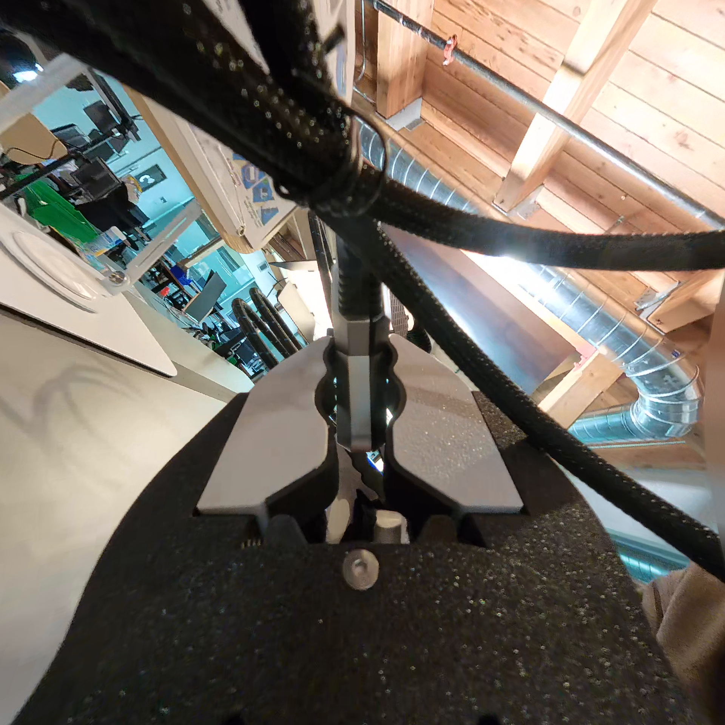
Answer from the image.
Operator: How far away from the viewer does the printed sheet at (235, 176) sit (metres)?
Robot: Roughly 0.343 m
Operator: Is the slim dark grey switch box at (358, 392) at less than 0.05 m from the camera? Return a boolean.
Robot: False
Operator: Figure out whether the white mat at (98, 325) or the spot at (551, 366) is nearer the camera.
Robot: The white mat at (98, 325)
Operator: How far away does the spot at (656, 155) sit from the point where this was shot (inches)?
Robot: Roughly 64.8 in
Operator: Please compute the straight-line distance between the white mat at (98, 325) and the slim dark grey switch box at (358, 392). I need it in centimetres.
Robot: Roughly 25.9 cm
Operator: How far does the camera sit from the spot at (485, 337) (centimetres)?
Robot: Roughly 232.9 cm
